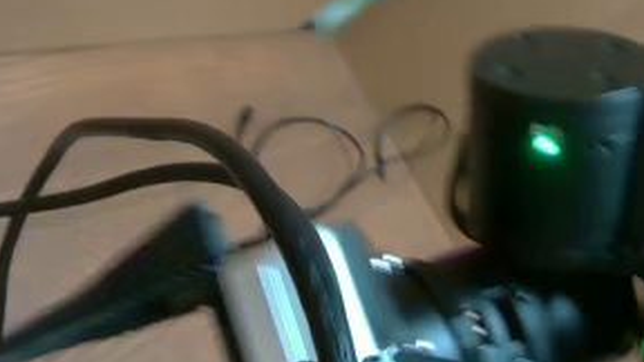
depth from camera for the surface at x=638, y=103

0.202 metres

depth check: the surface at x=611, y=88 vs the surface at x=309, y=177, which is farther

the surface at x=309, y=177

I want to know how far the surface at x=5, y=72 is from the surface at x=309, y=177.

0.377 metres

